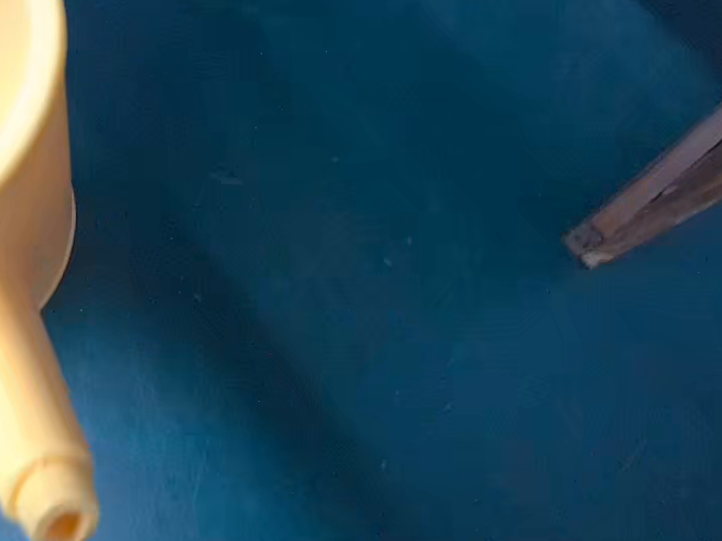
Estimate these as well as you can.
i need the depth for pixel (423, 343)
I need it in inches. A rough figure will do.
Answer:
12 inches
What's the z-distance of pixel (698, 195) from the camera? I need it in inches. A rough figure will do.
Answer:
11 inches
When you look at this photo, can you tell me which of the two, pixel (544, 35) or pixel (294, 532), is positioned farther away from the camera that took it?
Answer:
pixel (544, 35)
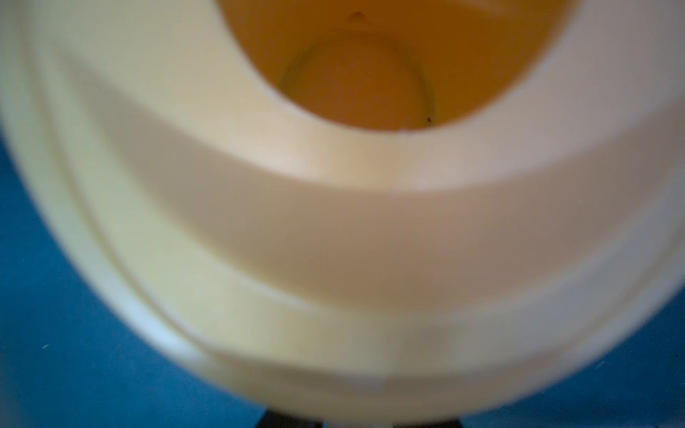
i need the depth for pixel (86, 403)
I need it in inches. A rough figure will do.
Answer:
7 inches
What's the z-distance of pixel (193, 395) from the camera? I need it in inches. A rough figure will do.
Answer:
7 inches
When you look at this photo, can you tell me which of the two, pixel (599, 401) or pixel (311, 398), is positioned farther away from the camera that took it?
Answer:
pixel (599, 401)
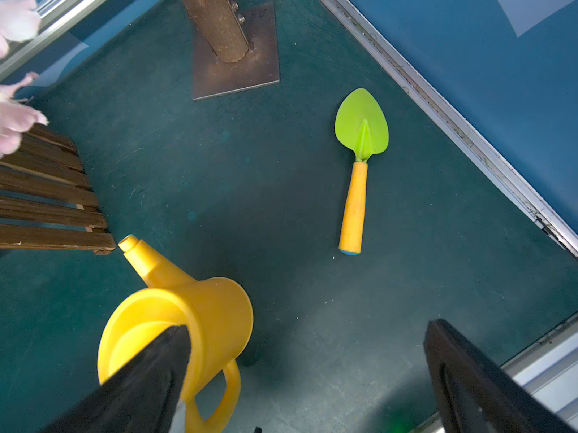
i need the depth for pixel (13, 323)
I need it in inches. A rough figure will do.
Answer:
15 inches
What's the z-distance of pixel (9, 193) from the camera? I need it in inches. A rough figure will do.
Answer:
12 inches
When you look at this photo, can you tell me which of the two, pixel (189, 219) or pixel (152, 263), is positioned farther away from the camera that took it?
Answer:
pixel (189, 219)
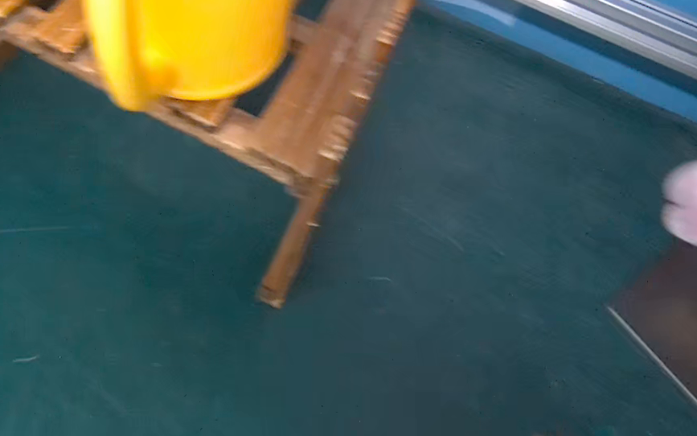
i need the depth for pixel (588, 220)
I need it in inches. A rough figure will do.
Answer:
19 inches
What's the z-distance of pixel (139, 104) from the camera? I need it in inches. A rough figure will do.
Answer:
8 inches
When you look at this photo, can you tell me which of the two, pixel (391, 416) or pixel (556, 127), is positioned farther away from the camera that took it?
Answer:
pixel (556, 127)
